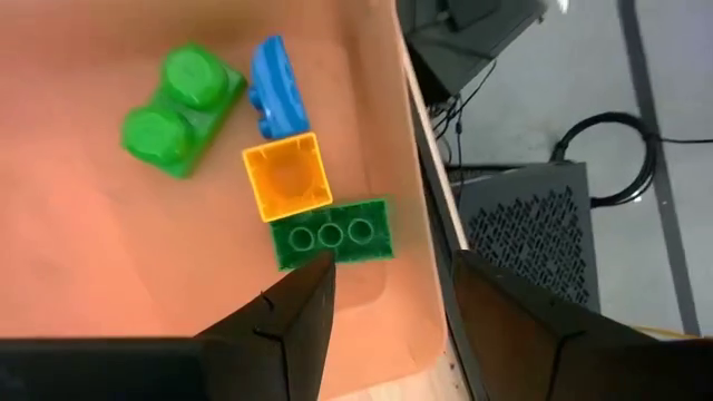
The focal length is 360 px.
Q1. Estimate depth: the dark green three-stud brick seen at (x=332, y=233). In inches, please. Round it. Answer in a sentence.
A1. The dark green three-stud brick seen at (x=332, y=233) sits 8 in from the camera.

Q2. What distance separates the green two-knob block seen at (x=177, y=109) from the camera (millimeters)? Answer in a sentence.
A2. The distance between the lens and the green two-knob block seen at (x=177, y=109) is 168 mm.

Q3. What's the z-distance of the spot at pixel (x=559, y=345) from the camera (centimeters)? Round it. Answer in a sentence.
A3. The spot at pixel (x=559, y=345) has a depth from the camera of 6 cm.

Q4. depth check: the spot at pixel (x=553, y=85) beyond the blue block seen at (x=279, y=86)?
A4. yes

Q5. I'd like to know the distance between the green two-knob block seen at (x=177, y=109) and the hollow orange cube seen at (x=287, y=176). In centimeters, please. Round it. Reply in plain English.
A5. Straight-line distance, the green two-knob block seen at (x=177, y=109) to the hollow orange cube seen at (x=287, y=176): 6 cm.

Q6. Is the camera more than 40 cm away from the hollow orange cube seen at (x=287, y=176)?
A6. no

